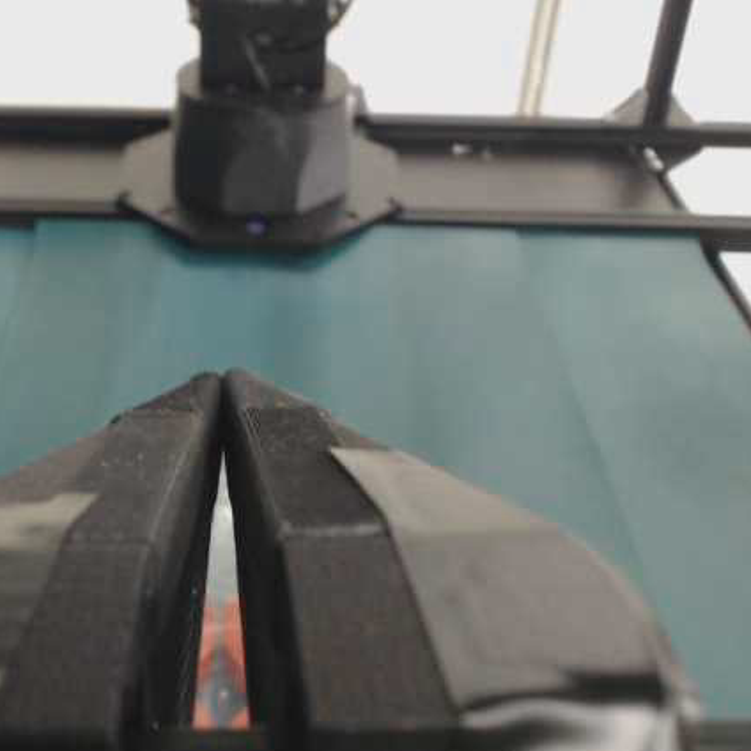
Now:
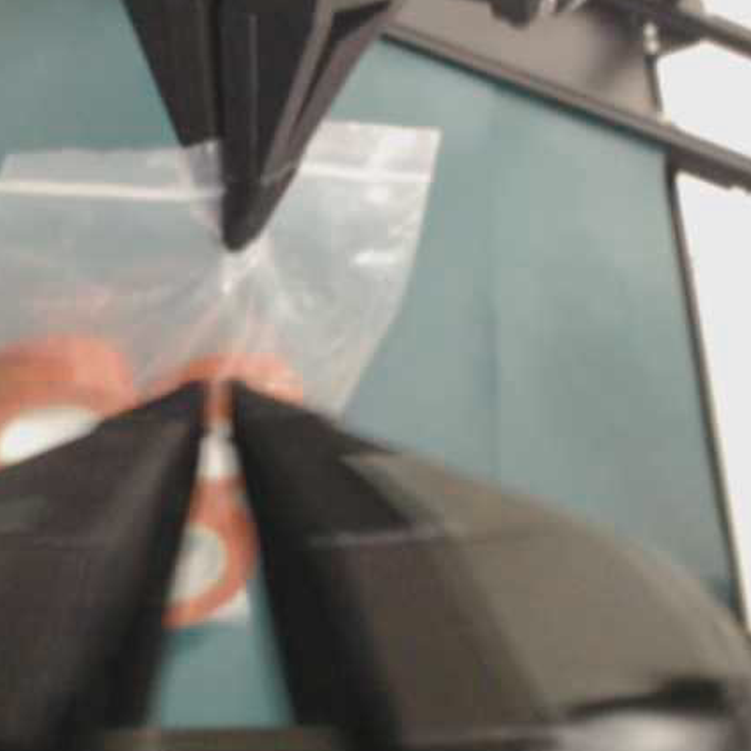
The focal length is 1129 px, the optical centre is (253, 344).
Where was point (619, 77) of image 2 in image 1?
[635, 196]
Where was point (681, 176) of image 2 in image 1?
[723, 253]
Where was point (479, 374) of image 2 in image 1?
[580, 455]
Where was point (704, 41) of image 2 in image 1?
[705, 146]
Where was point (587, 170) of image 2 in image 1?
[628, 271]
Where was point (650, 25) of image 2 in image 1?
[648, 148]
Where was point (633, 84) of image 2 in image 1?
[650, 197]
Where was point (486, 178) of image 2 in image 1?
[534, 301]
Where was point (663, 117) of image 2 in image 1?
[685, 212]
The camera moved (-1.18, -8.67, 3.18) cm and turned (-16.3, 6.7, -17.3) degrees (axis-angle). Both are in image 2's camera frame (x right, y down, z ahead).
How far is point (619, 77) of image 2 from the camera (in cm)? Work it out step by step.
In image 1: (635, 196)
Lens distortion: small
With the camera's turn undone = (635, 196) rotated by (16.3, -6.7, 17.3) degrees = (590, -27)
Shift in y = -27 − 77 = -104 px
Pixels from centre = -27 − 344 = -371 px
Depth = (focal length × move down − pixels from centre × move ahead) ÷ shift = (1129 × (-8.67) − (-371) × 3.18) ÷ (-104) = (-9788.43 − (-1179.78)) ÷ (-104) = -8608.65 ÷ (-104) = 82.8 cm
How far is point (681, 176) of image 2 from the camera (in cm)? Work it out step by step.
In image 1: (723, 253)
Lens distortion: small
With the camera's turn undone = (723, 253) rotated by (16.3, -6.7, 17.3) degrees = (648, 59)
Shift in y = 59 − 176 = -117 px
Pixels from centre = 59 − 344 = -285 px
Depth = (focal length × move down − pixels from centre × move ahead) ÷ shift = (1129 × (-8.67) − (-285) × 3.18) ÷ (-117) = (-9788.43 − (-906.3)) ÷ (-117) = -8882.13 ÷ (-117) = 75.9 cm
